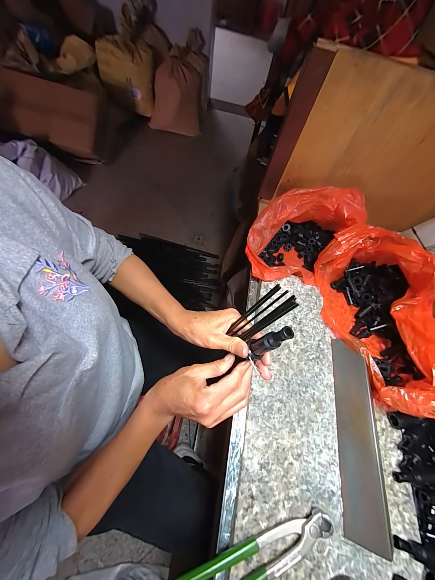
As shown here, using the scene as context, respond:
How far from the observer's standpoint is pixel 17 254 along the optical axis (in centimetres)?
19.0

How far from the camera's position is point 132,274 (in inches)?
13.91

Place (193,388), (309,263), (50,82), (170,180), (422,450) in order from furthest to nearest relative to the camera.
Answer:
(170,180) → (50,82) → (309,263) → (422,450) → (193,388)

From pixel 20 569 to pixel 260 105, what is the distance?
3.633 feet

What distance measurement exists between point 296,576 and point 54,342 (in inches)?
15.50

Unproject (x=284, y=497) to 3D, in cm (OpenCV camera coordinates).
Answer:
(9.2, 28.3, 29.1)

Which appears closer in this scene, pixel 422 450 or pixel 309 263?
pixel 422 450

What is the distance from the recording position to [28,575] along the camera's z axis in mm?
206

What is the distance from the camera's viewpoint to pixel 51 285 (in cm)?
21.7

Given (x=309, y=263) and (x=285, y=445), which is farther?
(x=309, y=263)

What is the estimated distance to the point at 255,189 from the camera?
1013 millimetres

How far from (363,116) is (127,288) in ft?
1.71

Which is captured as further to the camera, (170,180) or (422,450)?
(170,180)

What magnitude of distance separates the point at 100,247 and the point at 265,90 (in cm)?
77.7

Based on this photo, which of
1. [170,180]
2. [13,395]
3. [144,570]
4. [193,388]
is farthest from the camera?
[170,180]

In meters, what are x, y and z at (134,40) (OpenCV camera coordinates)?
(-0.540, -1.632, 1.397)

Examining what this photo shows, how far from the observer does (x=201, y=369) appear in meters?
0.27

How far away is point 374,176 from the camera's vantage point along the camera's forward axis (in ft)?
1.58

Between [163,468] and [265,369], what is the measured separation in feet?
1.21

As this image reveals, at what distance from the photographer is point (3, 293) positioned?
0.534ft

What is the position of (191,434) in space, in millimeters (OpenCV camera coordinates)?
(-113, 623, 922)

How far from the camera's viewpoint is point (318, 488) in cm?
30.1

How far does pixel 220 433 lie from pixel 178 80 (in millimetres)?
2209
